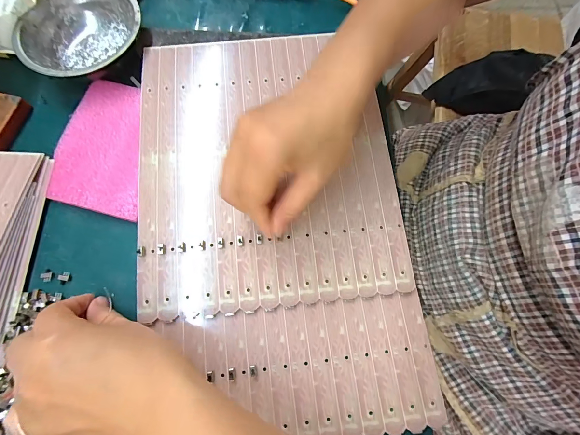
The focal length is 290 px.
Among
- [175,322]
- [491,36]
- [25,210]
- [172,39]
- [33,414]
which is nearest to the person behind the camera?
[33,414]

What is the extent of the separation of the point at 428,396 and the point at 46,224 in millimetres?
379

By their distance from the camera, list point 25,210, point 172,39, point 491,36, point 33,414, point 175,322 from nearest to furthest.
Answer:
point 33,414, point 175,322, point 25,210, point 172,39, point 491,36

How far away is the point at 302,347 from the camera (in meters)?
0.245

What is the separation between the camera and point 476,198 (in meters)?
0.313

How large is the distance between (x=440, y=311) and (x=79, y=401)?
1.105 ft

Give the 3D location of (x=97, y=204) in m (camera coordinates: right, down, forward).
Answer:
(-0.182, -0.012, 0.275)

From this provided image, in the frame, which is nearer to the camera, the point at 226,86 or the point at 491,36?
the point at 226,86

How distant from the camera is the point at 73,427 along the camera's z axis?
0.170 metres

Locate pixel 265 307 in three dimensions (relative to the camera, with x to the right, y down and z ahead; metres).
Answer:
(-0.021, 0.077, 0.250)

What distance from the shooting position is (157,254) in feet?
0.830

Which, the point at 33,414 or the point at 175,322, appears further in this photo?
the point at 175,322

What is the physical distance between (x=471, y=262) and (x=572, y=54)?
186mm

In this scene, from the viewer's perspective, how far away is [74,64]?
1.080 ft

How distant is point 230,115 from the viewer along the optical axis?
11.61 inches

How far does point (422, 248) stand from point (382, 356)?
162 mm

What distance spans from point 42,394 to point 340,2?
461 mm

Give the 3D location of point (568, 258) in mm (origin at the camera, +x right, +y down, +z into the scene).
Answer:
(185, 27, 193)

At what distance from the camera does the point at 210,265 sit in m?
0.256

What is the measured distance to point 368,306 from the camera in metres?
0.256

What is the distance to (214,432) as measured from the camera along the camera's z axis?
16.0cm

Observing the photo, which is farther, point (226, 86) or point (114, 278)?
point (226, 86)

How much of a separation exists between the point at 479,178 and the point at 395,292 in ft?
0.561
